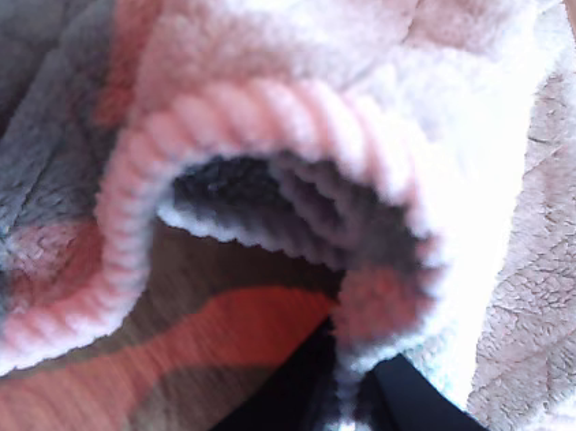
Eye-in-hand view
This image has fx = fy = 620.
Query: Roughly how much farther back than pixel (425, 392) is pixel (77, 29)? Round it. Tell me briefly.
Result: Pixel (77, 29) is farther by 0.04 meters.
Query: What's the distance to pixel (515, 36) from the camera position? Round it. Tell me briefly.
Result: I'd say 0.11 meters.
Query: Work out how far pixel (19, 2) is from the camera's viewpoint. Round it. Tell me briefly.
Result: About 0.14 meters from the camera.
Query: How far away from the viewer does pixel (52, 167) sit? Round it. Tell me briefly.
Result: That's 0.13 meters.
